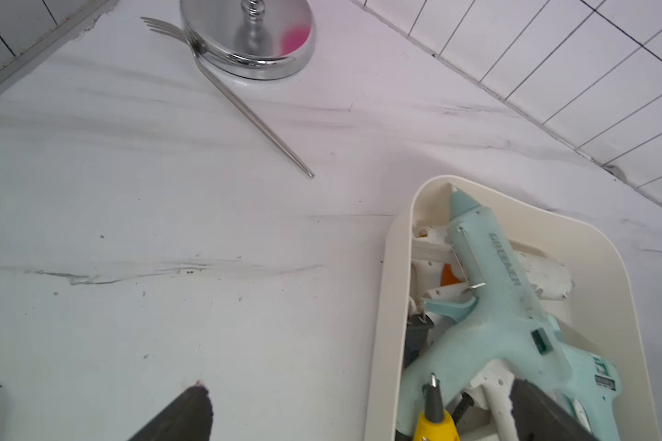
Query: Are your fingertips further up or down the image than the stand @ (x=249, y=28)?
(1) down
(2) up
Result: 1
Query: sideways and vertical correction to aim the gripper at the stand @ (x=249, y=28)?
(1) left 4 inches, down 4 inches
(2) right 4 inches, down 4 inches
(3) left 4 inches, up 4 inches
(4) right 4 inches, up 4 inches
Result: 3
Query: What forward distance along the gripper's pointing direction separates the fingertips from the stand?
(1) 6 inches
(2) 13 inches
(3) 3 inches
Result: 2
